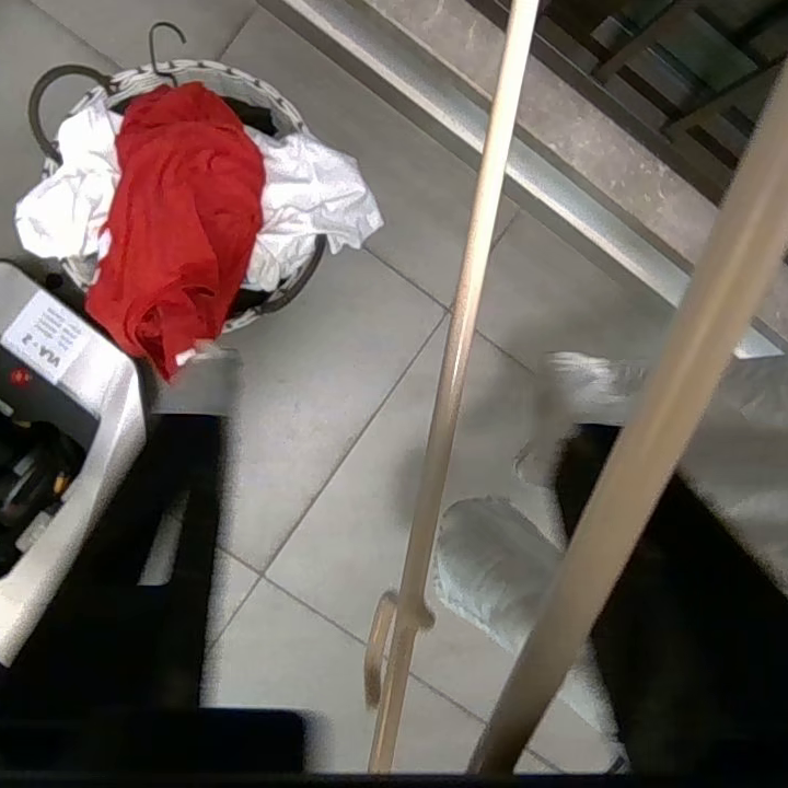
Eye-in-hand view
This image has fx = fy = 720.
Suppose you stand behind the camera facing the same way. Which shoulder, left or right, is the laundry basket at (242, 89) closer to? left
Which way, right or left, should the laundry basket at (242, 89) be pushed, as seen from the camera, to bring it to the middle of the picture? right
